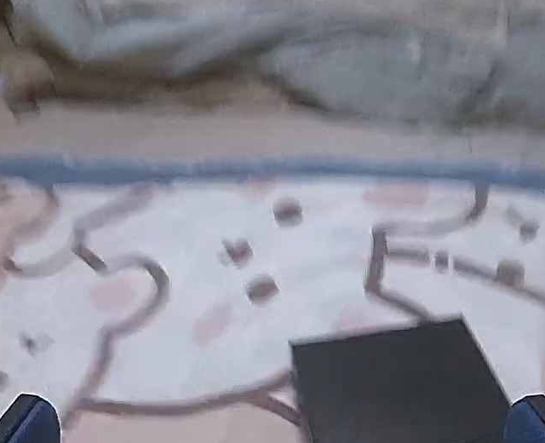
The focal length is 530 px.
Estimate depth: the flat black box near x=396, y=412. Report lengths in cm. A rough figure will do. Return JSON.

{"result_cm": 26}

